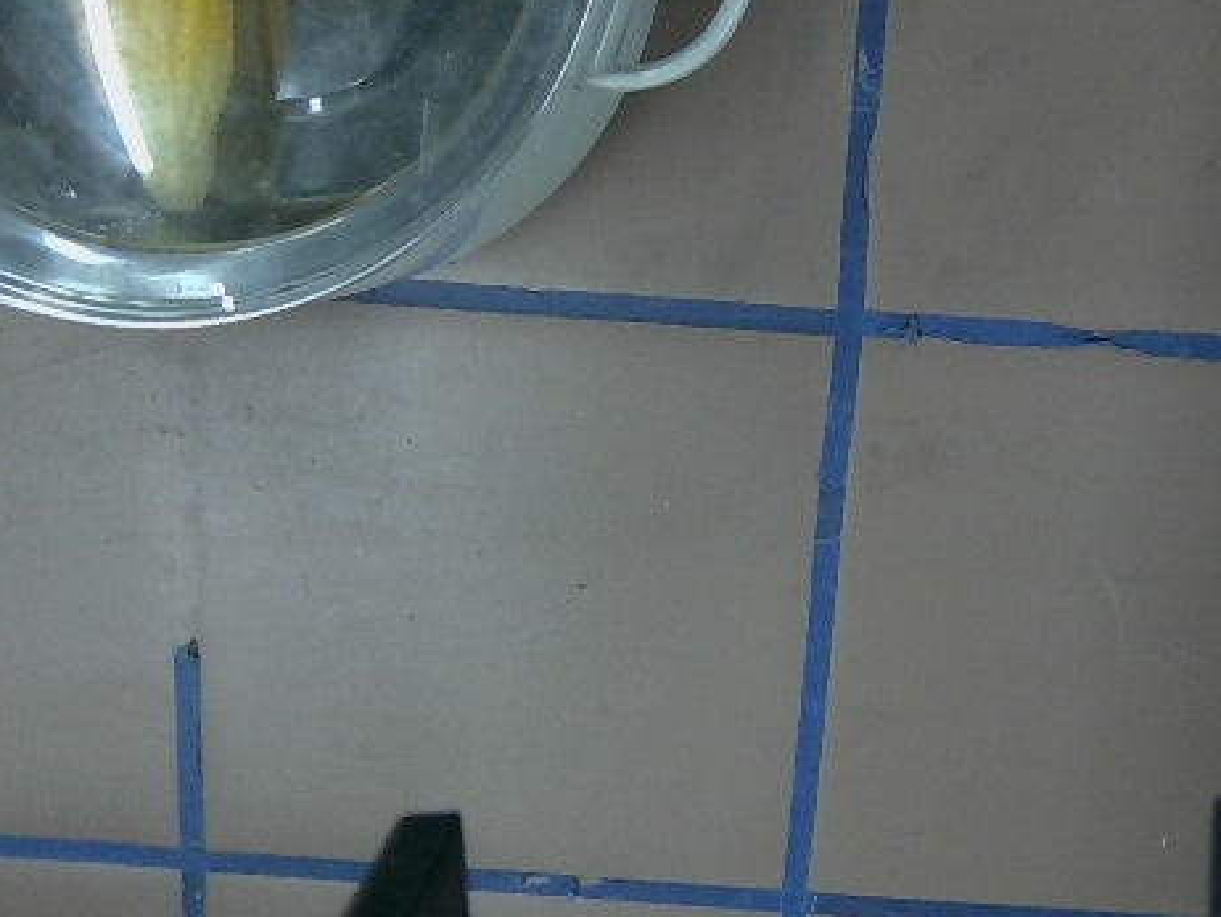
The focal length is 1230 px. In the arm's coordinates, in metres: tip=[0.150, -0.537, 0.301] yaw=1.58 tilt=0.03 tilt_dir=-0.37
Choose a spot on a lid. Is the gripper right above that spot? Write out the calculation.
Lid: at (202, 130)
Going straight down, the gripper lands at: (781, 435)
Gap right in the picture ≈ -0.163 m
Gap up in the picture ≈ 0.109 m
Picture right, in the arm's axes = (cos(yaw), sin(yaw)) = (cos(1.58), sin(1.58)) = (-0.009, 1.000)
Picture up, in the arm's axes = (-sin(yaw), cos(yaw)) = (-1.000, -0.009)
Move = gap right × picture right + gap up × picture up = -0.163 × (-0.009, 1.000) + 0.109 × (-1.000, -0.009) = (-0.108, -0.164) m
New position = tip + move = (0.150, -0.537) + (-0.108, -0.164) = (0.042, -0.701) m
Distance to move = √((-0.108)² + (-0.164)²) = 0.196 m
Lined up (within 0.02 m)? 0.196 ≥ 0.02, so no
